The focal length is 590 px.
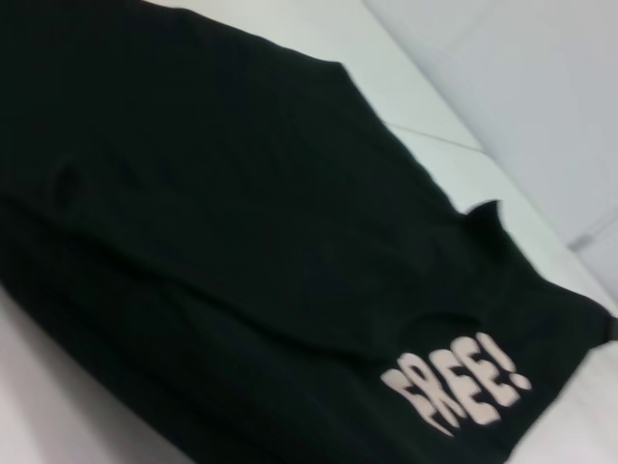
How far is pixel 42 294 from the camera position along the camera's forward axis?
216 mm

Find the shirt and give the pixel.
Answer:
(241, 222)

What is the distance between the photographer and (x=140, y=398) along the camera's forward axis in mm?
214

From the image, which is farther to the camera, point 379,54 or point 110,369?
point 379,54

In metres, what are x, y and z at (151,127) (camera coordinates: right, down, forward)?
(-0.084, -0.060, 0.327)

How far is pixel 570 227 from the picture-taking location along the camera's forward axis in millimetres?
871

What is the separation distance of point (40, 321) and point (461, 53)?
88.6cm

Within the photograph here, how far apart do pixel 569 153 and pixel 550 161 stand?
2.7 cm

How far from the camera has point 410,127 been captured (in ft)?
2.438

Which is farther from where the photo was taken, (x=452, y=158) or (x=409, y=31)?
(x=409, y=31)

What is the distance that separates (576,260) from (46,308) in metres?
0.804

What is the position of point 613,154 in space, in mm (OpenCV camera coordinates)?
(437, -114, 835)

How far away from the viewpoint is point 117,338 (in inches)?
8.38

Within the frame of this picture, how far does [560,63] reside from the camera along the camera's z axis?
0.871 metres

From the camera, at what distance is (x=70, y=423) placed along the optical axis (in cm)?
19.7

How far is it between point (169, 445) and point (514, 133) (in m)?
0.826

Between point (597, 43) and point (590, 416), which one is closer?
point (590, 416)

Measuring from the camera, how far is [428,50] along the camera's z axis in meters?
0.994
